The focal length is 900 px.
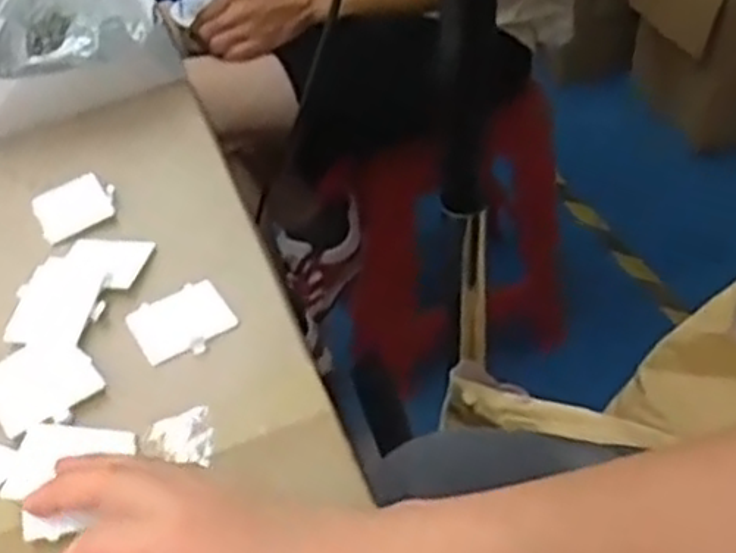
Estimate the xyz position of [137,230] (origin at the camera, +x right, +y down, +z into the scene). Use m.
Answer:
(-0.160, -0.032, 0.634)

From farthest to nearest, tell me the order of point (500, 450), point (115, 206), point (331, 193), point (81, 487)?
point (331, 193) → point (115, 206) → point (500, 450) → point (81, 487)

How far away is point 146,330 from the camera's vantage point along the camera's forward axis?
560mm

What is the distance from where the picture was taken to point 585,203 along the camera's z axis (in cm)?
182.9

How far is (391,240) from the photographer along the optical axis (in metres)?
1.374

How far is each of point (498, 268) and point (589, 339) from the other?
0.192 meters

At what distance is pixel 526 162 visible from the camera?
1.339m

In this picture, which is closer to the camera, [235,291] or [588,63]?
[235,291]

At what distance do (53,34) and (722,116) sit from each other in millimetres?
1370

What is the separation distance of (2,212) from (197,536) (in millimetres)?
365

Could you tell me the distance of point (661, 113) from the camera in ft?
5.820

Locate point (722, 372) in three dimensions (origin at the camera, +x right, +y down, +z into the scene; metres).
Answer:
(0.323, 0.088, 0.820)

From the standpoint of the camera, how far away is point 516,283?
138.8 cm

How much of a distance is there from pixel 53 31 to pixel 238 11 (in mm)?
258

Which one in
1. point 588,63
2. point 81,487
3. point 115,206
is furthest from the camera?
point 588,63

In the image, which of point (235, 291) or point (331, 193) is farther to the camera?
point (331, 193)

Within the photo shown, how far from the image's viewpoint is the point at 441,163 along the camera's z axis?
1.314 meters

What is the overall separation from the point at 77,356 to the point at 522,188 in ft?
3.045

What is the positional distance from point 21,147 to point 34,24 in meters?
0.158

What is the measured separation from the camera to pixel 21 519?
45.2 centimetres

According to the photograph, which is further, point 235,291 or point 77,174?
point 77,174

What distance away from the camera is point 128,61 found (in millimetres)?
744

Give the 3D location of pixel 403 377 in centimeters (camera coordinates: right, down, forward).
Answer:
(5.7, 16.1, 145.7)
